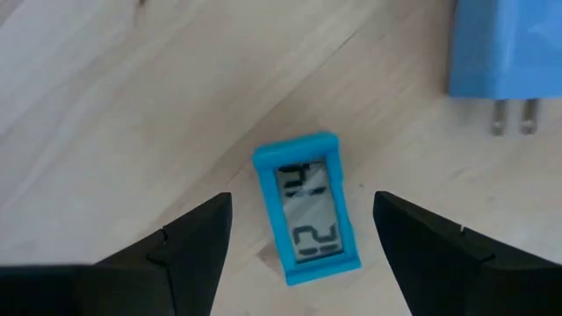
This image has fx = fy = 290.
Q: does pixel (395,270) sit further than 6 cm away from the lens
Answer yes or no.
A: Yes.
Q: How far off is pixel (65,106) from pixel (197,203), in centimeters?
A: Approximately 6.9 cm.
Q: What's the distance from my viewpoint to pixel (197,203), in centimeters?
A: Approximately 13.4 cm.
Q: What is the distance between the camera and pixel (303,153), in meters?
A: Approximately 0.116 m.
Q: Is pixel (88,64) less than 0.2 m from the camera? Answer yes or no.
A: Yes.
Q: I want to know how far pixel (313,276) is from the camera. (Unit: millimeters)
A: Approximately 127 mm.
